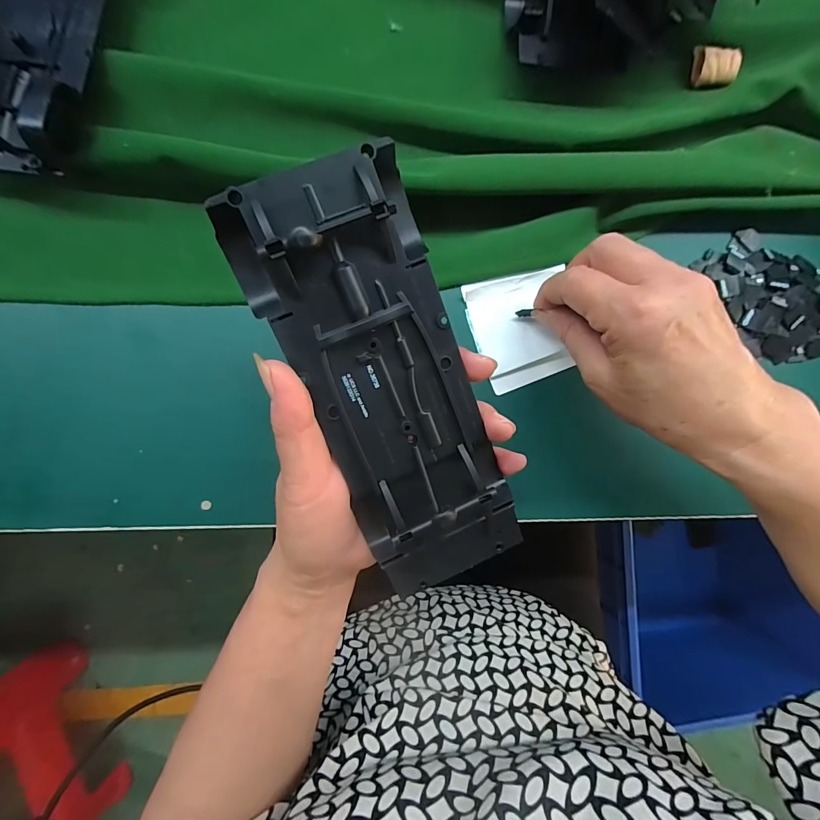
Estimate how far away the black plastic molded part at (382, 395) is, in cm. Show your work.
Edge pixels: (293, 166), (435, 586)
Actual span ≈ 19.7 cm
Span in pixels = √((435 − 293)² + (586 − 166)²) = 443 px
Focal length ≈ 390 px
Distance = focal length × actual span / span in pixels = 390 × 19.7 / 443 = 17.3 cm
